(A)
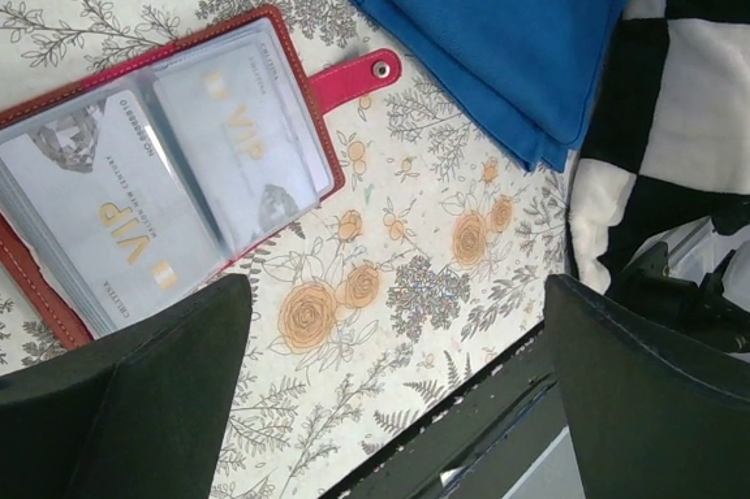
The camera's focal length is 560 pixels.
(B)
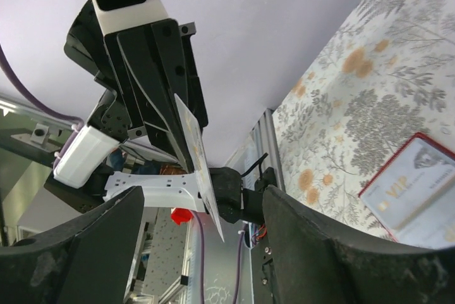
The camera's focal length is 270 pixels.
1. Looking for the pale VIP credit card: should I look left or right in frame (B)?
right
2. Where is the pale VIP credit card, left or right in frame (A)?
left
